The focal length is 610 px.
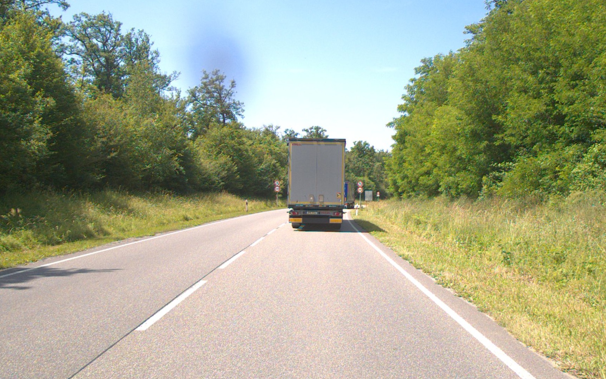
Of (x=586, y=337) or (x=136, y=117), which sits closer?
(x=586, y=337)

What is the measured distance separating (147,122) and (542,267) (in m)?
37.9

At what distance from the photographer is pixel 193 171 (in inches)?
2404

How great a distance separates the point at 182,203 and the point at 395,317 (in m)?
38.4

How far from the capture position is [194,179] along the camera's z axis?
179 feet

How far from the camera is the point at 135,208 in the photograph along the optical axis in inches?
1330

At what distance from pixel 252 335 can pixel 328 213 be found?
65.2ft

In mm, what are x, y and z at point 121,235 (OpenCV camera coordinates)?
(-7035, 1703, 23894)

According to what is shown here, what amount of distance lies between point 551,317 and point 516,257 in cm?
564

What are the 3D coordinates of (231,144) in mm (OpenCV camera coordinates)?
(-9159, -5547, 79336)

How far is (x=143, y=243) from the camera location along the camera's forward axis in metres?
19.7

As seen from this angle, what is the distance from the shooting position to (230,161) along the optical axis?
2983 inches

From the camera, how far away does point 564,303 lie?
872 centimetres

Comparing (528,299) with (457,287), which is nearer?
(528,299)

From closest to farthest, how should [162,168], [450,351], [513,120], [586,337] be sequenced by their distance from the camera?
[450,351]
[586,337]
[513,120]
[162,168]

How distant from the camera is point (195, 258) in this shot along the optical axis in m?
15.0

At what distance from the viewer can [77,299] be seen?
29.4 ft

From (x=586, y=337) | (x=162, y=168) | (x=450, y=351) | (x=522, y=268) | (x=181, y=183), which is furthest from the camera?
(x=181, y=183)

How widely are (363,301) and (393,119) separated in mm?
51647

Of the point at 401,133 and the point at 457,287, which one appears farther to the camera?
the point at 401,133

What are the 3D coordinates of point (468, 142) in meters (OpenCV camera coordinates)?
(9.07, -2.46, 33.07)

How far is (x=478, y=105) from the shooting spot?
95.1 ft

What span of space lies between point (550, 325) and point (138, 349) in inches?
180
